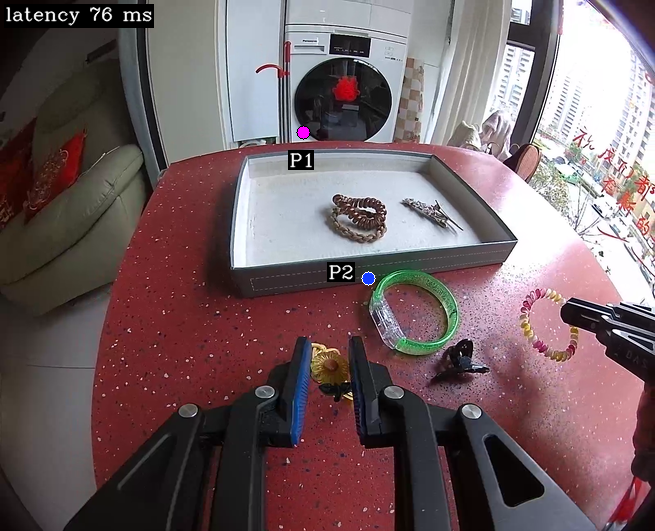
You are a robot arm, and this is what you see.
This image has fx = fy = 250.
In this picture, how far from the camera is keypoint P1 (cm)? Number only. 111.2
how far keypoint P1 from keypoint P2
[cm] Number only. 117.3
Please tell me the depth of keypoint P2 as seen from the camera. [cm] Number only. 21.4
